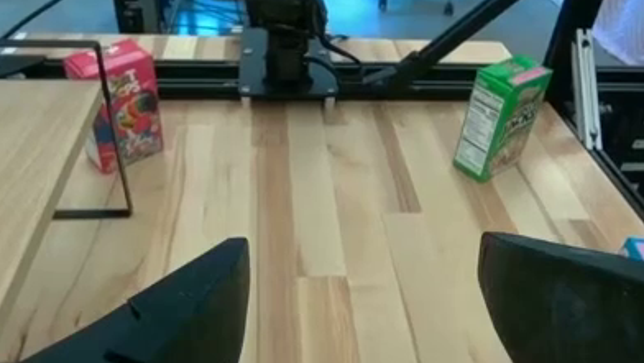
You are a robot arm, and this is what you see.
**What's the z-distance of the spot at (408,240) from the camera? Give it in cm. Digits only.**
51.9

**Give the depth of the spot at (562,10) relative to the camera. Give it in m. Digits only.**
0.690

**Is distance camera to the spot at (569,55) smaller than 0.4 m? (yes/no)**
No.

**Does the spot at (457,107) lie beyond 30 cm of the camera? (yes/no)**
Yes.

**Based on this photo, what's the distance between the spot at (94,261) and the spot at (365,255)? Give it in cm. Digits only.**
24.4

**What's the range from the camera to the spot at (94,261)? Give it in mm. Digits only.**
469

